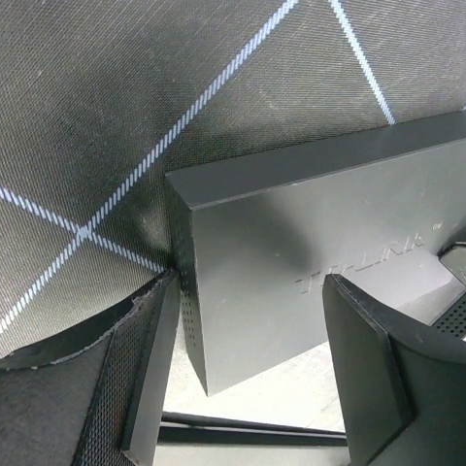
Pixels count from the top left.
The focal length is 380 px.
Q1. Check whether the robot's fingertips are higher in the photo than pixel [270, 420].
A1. Yes.

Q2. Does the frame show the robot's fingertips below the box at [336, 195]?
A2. Yes.

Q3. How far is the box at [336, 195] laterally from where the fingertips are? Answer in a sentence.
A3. Seen from the wrist camera, the box at [336, 195] is offset from the fingertips by 1.2 inches right.

